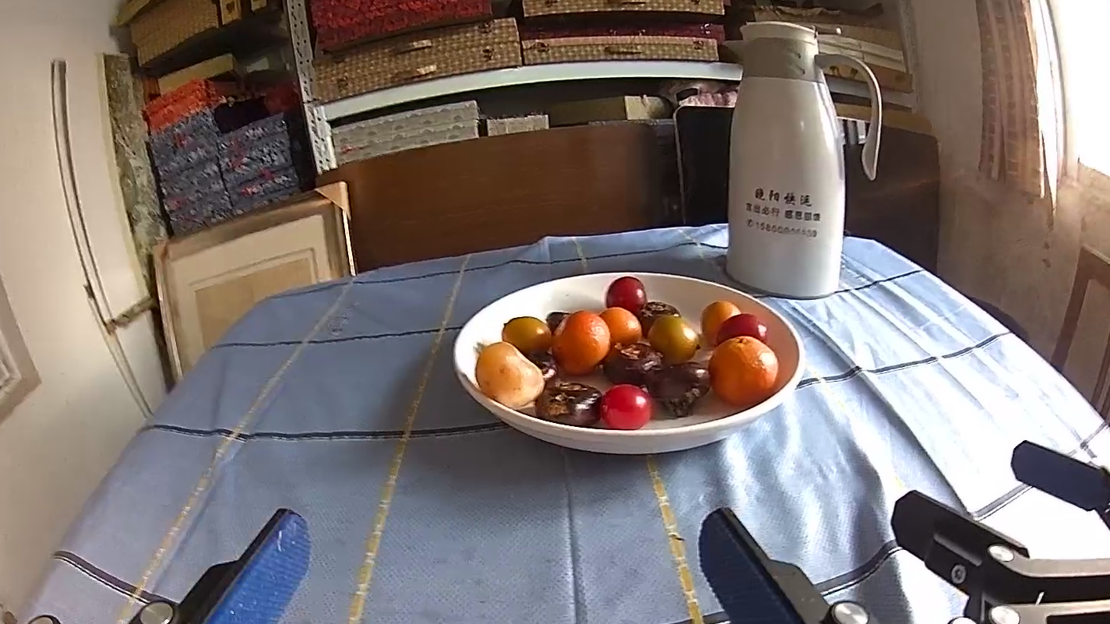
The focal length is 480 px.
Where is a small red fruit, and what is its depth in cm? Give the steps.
Pixel: (625, 407)
Edges: (600, 407), (652, 407)
Size in the image = 652 - 600 = 52 px
True size ~ 3.1 cm
Depth = focal length * true size / size in the image = 480 * 3.1 / 52 = 28.6 cm
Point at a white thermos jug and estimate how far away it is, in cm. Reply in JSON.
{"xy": [784, 218], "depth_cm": 40.7}
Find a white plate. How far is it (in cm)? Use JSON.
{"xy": [676, 288], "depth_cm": 42.3}
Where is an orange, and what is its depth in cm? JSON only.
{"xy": [741, 365], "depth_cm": 27.2}
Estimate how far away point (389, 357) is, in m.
0.434
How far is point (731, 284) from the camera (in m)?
0.485
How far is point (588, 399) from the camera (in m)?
0.282
